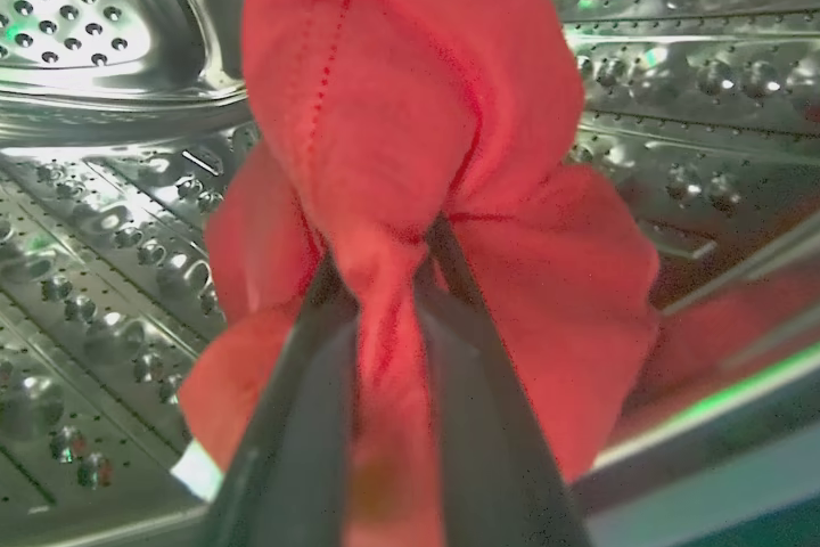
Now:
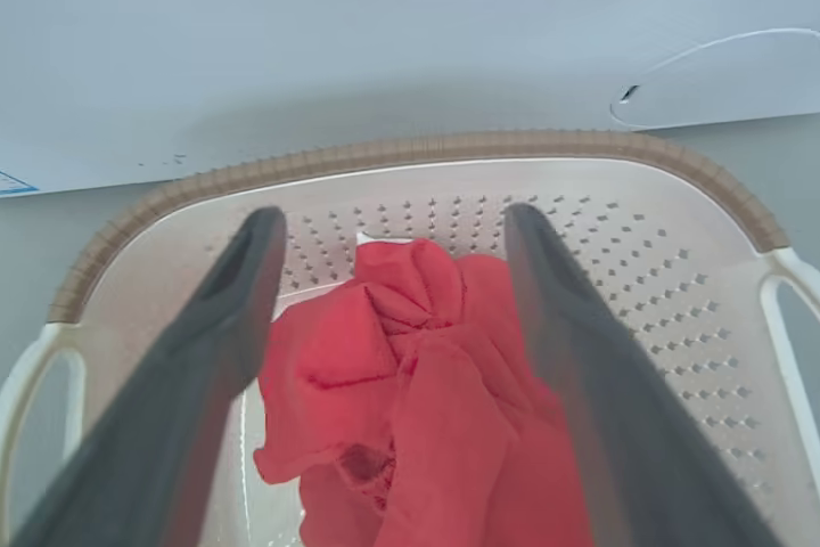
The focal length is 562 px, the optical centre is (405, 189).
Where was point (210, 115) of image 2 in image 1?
out of view
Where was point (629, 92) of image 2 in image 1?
out of view
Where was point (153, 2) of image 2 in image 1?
out of view
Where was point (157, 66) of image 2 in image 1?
out of view
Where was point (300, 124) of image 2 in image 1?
out of view
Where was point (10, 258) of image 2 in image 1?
out of view
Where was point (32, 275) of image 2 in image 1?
out of view
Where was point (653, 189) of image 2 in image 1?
out of view
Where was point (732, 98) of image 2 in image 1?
out of view
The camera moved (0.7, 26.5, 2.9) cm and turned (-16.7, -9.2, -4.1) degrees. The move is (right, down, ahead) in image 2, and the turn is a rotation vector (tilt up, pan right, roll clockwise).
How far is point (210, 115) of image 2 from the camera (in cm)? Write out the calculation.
Match in image 1: out of view, so can't triangulate
Depth ≈ 29.3 cm
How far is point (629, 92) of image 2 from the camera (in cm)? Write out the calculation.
Match in image 1: out of view, so can't triangulate
Depth ≈ 30.6 cm
